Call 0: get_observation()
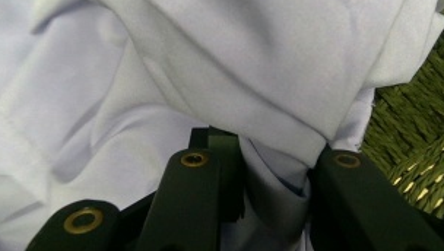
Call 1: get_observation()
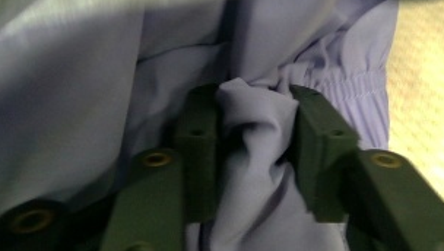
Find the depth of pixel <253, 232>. About 9.4 centimetres from the camera.
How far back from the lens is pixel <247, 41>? Around 9.3 centimetres.
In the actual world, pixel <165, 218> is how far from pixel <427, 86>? 14.1 centimetres or so.
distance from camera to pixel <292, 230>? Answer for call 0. Close to 8.7 centimetres.
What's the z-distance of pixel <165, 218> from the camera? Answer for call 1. 5.8 centimetres from the camera.
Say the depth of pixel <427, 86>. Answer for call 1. Pixel <427, 86> sits about 14.4 centimetres away.
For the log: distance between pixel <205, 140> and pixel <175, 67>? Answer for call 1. Around 3.3 centimetres, point to point.
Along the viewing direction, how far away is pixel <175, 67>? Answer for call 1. I'd say 10.0 centimetres.
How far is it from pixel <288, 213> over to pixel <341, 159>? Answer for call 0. Somewhere around 2.0 centimetres.
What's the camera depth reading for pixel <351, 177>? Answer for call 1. 7.3 centimetres, roughly.
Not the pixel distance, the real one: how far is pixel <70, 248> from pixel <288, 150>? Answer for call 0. Approximately 5.2 centimetres.
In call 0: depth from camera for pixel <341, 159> 8.0 centimetres from the camera.
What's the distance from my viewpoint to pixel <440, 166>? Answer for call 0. 14.3 centimetres, roughly.
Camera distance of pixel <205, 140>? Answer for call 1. The camera is 7.8 centimetres from pixel <205, 140>.
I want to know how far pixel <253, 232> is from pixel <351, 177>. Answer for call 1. The distance is about 3.6 centimetres.
